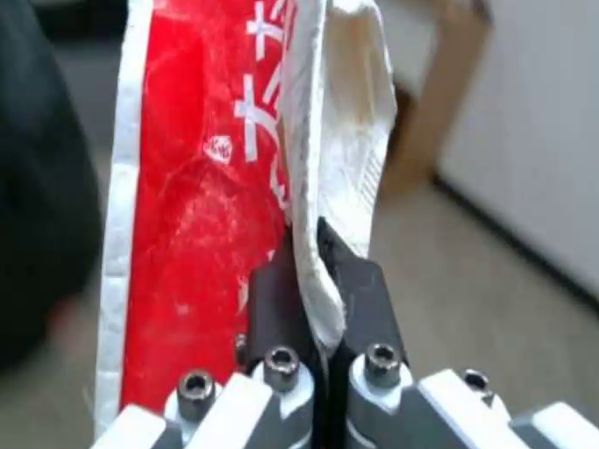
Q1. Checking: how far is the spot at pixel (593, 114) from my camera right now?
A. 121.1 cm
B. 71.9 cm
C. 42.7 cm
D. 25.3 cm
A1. A

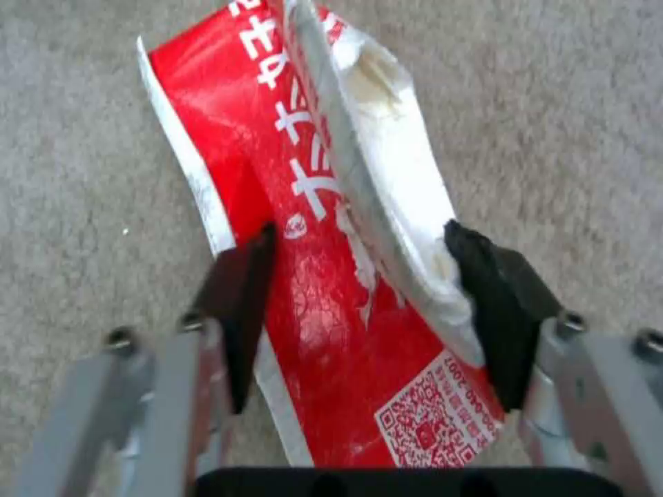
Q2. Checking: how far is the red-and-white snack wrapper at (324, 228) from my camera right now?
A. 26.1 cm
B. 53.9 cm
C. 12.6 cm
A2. C

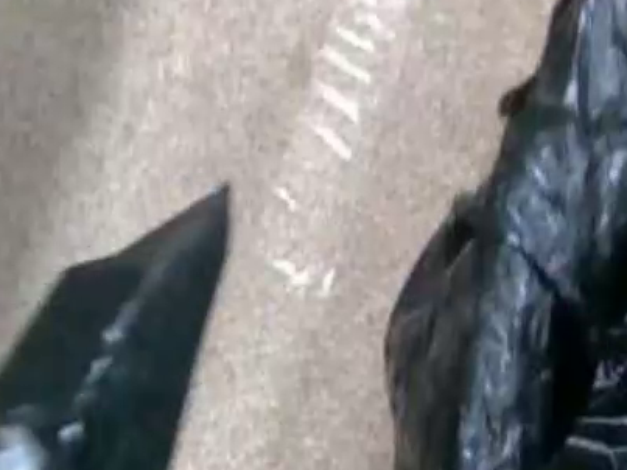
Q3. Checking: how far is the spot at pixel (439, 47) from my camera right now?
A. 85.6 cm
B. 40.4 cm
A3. B

